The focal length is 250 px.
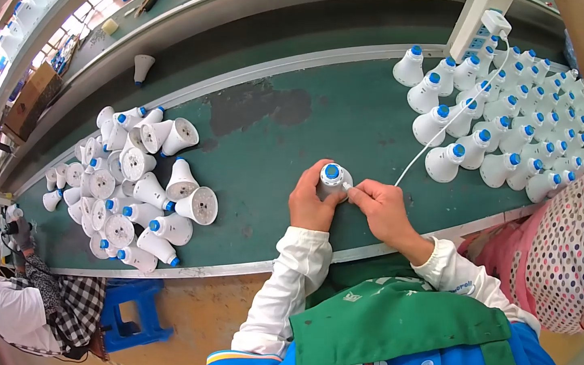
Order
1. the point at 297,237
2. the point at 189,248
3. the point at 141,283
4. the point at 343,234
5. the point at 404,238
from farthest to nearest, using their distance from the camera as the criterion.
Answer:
the point at 141,283 > the point at 189,248 > the point at 343,234 > the point at 297,237 > the point at 404,238

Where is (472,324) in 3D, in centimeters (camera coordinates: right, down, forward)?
(17.3, 13.4, 16.1)

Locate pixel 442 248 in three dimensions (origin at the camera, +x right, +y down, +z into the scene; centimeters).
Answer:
(20.4, 8.8, 28.3)

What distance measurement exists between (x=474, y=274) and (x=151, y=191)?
57.7 cm

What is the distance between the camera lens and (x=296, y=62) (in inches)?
19.29

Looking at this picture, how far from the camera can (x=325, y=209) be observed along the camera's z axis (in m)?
0.35

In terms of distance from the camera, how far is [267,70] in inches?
19.63

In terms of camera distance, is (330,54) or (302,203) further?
(330,54)

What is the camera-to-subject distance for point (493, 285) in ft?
0.82

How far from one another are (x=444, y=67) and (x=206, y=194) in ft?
1.65

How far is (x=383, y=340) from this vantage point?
184 mm

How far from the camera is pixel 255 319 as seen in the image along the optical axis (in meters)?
0.32

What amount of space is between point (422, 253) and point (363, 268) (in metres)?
0.15

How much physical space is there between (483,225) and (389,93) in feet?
1.02

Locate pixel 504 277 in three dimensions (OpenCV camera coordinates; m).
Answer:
(0.408, 0.176, 0.318)

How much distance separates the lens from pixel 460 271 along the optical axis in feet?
0.90

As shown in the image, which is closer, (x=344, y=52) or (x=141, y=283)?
(x=344, y=52)

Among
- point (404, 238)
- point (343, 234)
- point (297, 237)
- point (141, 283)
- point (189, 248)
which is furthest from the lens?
point (141, 283)

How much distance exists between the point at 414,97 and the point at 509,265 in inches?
14.76

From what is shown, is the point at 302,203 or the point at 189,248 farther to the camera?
the point at 189,248

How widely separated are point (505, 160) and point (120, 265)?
2.620ft

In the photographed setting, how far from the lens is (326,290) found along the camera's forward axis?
0.41m

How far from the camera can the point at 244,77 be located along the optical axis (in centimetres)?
50.6
